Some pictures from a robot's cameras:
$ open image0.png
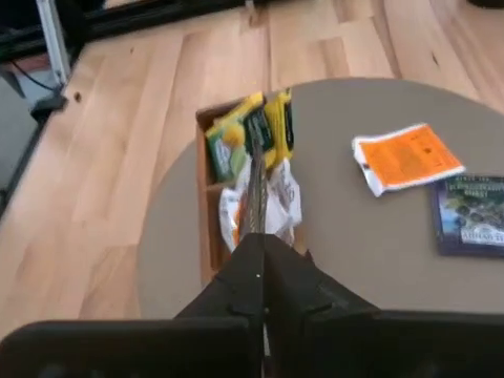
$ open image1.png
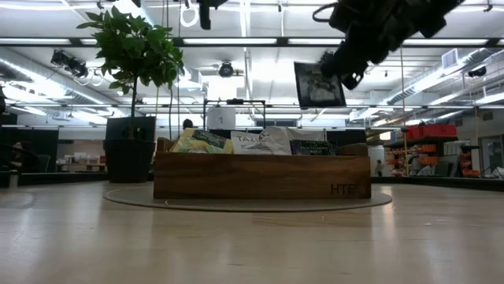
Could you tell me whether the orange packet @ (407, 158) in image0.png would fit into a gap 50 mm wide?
No.
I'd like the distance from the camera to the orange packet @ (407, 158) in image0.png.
About 309 mm.
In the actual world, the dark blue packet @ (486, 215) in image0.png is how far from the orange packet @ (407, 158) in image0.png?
About 77 mm.
